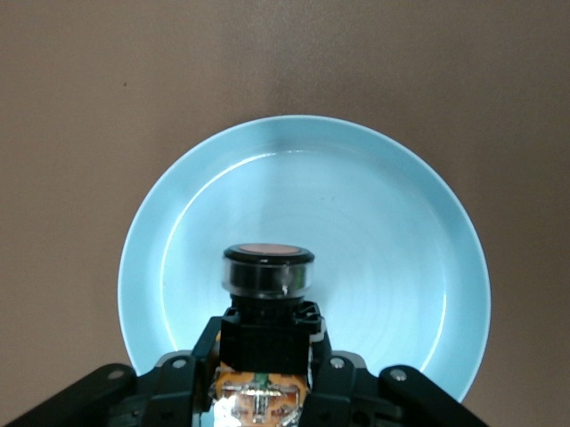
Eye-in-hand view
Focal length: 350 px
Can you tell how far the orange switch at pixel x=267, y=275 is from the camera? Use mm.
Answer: Roughly 128 mm
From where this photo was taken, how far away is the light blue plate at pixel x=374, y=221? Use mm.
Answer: Roughly 179 mm
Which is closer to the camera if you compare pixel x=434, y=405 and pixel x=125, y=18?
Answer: Pixel x=434, y=405
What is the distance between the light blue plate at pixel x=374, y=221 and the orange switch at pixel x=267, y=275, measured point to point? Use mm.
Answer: Roughly 76 mm
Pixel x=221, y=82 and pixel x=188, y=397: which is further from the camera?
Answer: Pixel x=221, y=82
